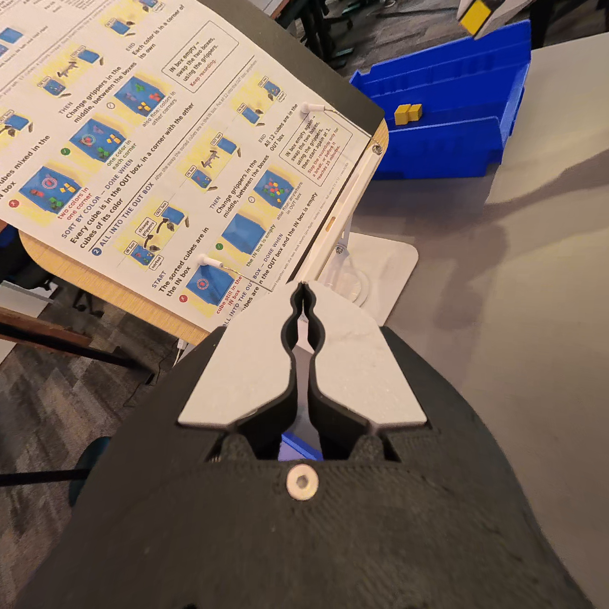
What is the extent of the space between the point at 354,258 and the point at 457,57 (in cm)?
39.0

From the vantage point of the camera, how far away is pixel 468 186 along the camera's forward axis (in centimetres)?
41.3

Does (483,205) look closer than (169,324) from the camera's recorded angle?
No

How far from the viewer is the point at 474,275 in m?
0.347

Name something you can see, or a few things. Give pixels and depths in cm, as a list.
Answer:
- blue box (455, 99): 48.8 cm
- instruction sheet (158, 138): 23.0 cm
- grey table (527, 329): 29.6 cm
- tilted wooden board (108, 290): 20.8 cm

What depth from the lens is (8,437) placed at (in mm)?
2103

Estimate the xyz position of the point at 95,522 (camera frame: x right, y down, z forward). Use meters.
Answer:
(-0.038, 0.040, 0.047)

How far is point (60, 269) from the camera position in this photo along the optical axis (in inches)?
7.90

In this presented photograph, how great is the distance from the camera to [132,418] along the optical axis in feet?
0.210

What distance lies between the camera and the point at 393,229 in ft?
1.433

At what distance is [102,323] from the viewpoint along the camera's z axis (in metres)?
2.285

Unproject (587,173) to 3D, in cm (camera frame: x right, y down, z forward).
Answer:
(38.1, -17.7, 34.4)

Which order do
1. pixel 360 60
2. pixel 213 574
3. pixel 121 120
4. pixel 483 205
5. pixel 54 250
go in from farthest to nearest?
pixel 360 60
pixel 483 205
pixel 121 120
pixel 54 250
pixel 213 574

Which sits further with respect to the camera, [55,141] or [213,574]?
[55,141]

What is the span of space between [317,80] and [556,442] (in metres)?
0.450

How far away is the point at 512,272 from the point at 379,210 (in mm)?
232

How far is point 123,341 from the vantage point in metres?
2.034

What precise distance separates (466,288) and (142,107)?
0.413 metres
